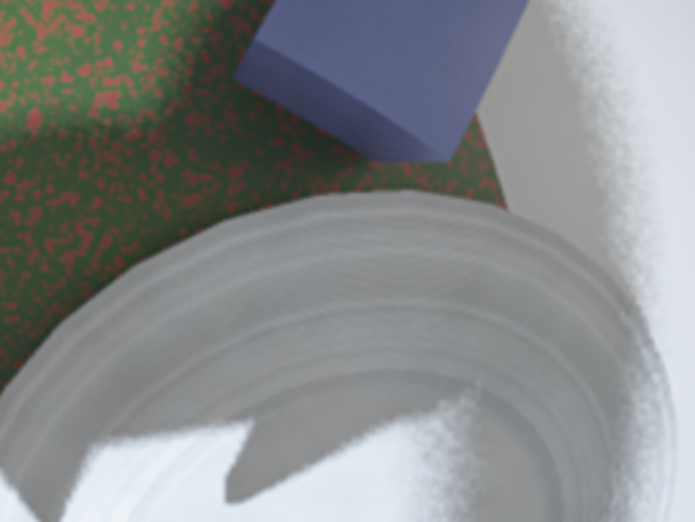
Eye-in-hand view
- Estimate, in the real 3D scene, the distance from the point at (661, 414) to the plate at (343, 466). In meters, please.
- 0.111 meters
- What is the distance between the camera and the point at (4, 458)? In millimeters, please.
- 115 millimeters
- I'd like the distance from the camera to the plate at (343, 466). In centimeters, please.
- 15.4 centimeters
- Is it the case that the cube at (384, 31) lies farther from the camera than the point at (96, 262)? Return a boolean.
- False
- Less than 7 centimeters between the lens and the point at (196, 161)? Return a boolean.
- False
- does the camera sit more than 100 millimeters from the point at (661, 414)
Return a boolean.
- True
